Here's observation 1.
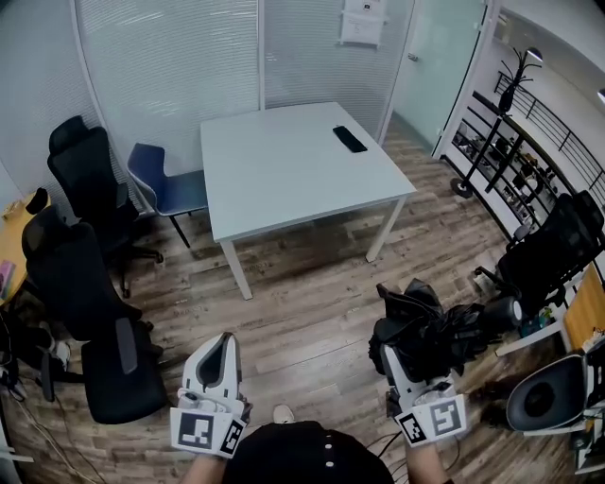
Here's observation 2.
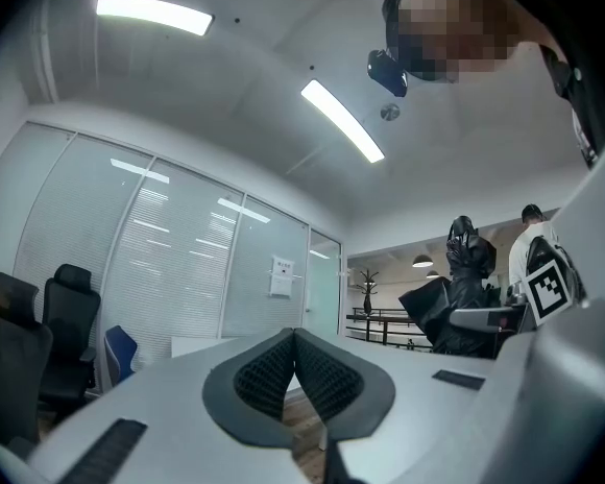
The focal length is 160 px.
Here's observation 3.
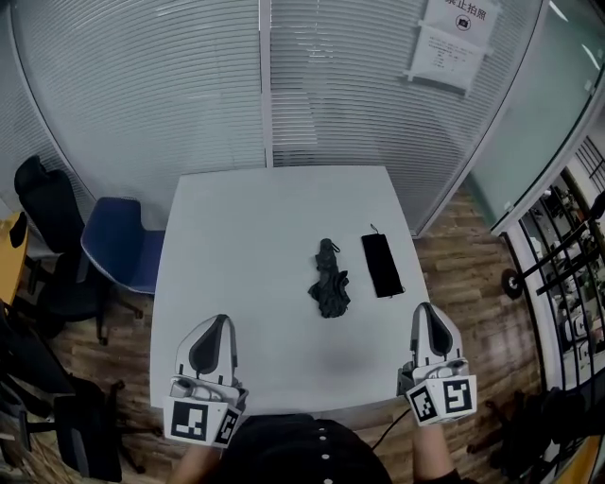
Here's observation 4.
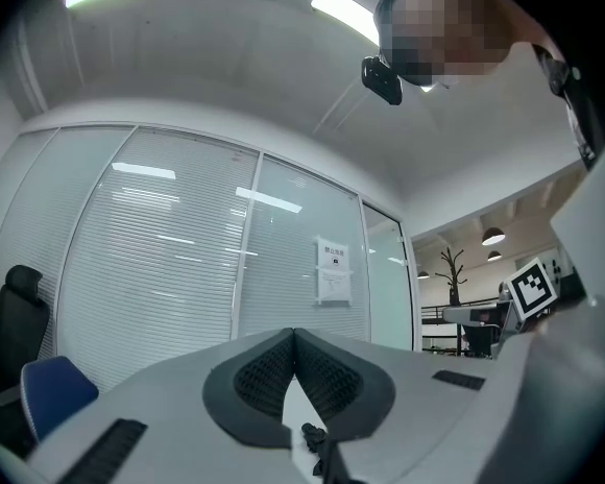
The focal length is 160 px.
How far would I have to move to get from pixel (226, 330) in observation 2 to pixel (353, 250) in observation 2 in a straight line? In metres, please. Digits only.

2.4

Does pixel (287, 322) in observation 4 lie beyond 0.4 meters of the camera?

yep

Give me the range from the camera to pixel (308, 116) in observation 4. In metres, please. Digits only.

1.7

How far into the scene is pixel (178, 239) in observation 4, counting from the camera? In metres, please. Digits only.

0.7

